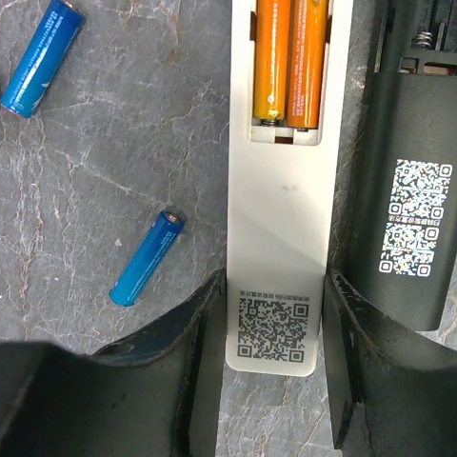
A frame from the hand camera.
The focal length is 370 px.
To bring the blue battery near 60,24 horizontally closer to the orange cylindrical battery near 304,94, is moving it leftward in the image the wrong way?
yes

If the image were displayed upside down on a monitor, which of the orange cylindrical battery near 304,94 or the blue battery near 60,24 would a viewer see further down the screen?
the blue battery

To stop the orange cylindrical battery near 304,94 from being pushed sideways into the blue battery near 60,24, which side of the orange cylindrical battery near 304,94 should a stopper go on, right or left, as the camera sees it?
left

